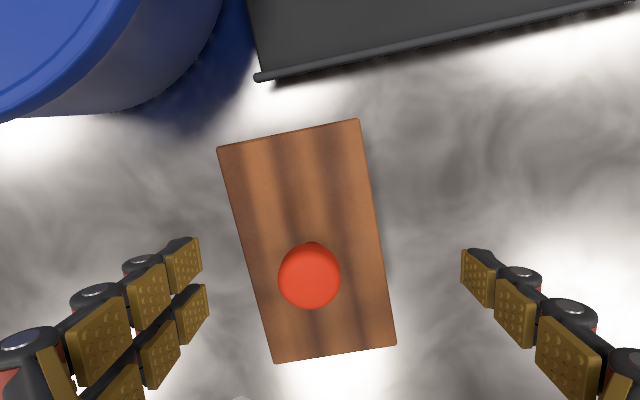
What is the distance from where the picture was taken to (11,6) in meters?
0.100

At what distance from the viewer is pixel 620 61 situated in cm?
18.0

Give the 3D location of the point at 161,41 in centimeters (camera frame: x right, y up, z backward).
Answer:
(-7.0, 7.0, -14.0)

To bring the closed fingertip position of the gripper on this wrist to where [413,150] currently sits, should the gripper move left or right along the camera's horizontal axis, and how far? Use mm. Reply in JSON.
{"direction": "right", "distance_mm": 52}

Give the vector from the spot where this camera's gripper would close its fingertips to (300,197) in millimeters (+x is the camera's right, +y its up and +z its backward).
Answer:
(-15, 38, 2)

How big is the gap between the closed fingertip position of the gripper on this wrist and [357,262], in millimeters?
16

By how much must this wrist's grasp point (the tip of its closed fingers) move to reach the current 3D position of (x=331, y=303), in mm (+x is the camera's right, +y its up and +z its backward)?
(1, -21, -11)

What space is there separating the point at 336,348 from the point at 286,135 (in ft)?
0.404

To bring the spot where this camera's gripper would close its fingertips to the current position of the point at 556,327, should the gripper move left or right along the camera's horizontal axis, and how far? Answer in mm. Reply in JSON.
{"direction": "right", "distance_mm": 67}

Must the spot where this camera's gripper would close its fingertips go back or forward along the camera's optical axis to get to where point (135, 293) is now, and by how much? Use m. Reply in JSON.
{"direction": "back", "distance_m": 0.053}

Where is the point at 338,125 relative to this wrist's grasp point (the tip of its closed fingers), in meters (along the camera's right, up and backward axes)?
(0.004, 0.073, 0.010)

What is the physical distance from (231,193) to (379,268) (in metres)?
0.088

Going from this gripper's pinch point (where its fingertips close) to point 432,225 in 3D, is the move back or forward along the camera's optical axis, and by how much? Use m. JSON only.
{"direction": "forward", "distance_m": 0.039}

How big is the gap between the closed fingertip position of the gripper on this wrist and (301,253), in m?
0.035

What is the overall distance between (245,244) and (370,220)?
6.8cm

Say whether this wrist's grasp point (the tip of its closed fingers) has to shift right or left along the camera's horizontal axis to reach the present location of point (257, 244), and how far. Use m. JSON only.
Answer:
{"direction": "left", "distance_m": 0.039}

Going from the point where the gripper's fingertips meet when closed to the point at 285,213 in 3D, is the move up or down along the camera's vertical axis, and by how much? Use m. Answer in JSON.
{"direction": "up", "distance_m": 0.030}

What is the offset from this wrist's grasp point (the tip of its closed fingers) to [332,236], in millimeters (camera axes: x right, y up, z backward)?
(1, 17, -3)

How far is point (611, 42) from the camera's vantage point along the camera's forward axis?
0.178 m

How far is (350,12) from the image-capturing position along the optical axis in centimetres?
16.5
